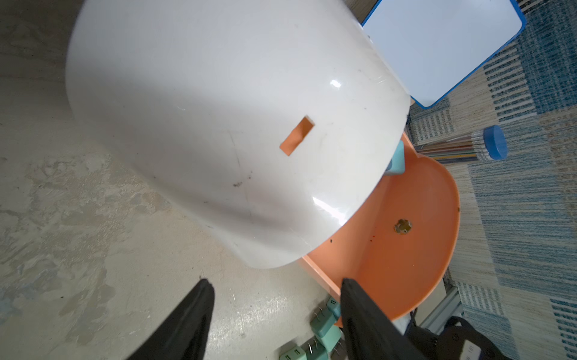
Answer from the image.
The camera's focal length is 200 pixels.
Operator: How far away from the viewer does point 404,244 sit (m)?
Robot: 0.203 m
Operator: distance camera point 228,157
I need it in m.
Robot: 0.101 m
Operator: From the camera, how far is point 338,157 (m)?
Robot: 0.110 m
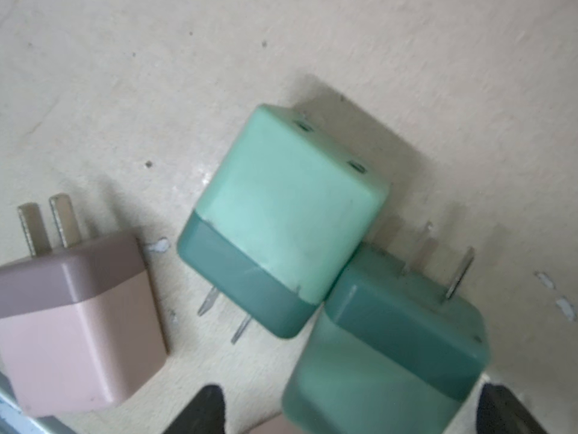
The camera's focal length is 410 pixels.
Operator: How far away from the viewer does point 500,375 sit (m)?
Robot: 0.118 m
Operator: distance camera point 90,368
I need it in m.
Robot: 0.134 m
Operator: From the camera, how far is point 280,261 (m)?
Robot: 0.106 m
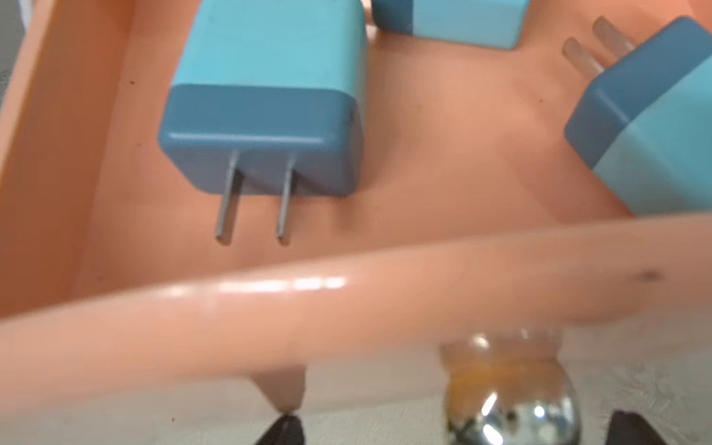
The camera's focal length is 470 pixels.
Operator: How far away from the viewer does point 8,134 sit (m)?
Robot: 0.107 m
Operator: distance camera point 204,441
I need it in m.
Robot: 0.288 m
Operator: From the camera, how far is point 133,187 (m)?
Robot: 0.131 m
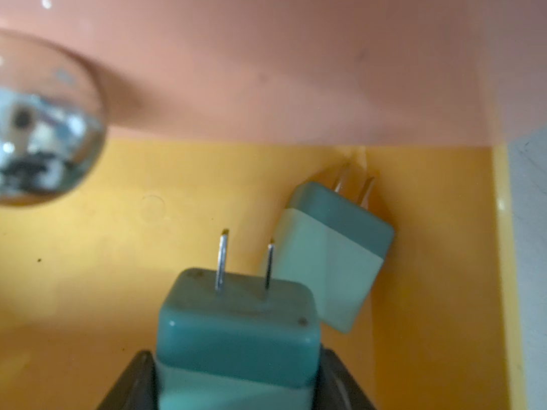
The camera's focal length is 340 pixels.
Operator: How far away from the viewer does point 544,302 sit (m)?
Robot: 0.309 m
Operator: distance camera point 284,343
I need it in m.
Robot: 0.081 m
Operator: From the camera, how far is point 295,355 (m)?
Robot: 0.082 m
